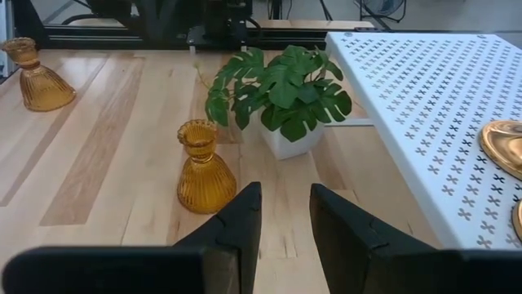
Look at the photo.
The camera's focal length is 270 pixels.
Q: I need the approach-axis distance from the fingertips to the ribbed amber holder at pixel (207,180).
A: 159 millimeters
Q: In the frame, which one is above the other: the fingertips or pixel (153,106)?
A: Pixel (153,106)
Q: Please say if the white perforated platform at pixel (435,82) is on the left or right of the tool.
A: Right
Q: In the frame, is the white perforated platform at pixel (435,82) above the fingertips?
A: Yes
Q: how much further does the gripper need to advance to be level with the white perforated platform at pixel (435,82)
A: 155 millimeters
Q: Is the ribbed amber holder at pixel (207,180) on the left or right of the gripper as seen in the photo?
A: Left
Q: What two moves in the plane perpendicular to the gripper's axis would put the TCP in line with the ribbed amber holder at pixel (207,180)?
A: Left by 69 millimeters, down by 76 millimeters
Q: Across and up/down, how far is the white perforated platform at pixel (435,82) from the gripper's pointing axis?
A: Right by 151 millimeters, up by 27 millimeters
